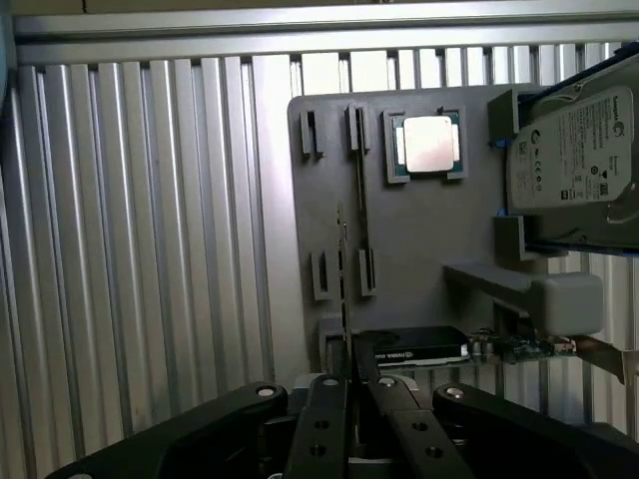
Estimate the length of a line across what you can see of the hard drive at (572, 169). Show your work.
Actual size ≈ 10.5 cm
Edge pixels: (572, 78), (572, 247)
Size in the image = 247 − 78 = 169 px
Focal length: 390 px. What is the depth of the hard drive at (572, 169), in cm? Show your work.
Distance = focal length × actual size / size in the image = 390 × 10.5 / 169 = 24.2 cm
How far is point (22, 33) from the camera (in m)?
0.30
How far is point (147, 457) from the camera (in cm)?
7.5
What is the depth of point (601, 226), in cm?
22.4
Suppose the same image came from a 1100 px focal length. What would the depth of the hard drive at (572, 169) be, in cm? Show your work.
Distance = focal length × actual size / size in the image = 1100 × 10.5 / 169 = 68.3 cm
